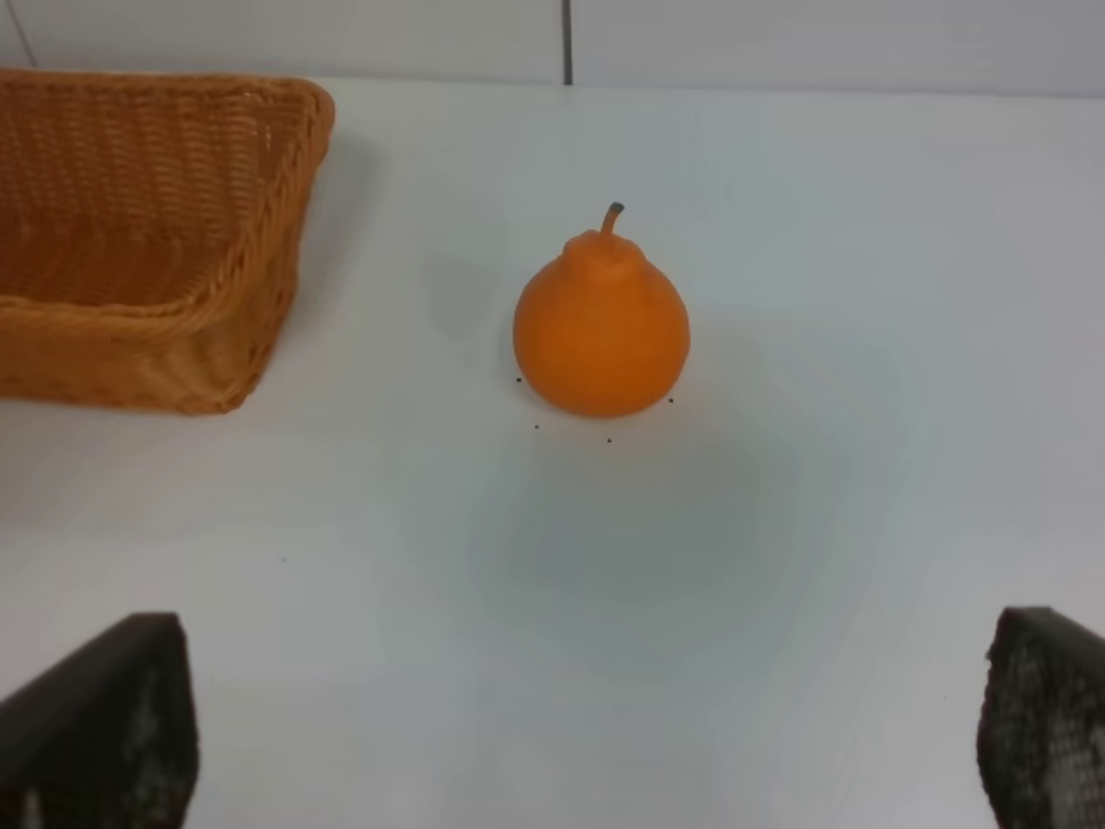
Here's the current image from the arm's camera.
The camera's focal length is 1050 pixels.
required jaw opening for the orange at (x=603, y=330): 8 centimetres.
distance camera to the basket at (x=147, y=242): 61 centimetres.
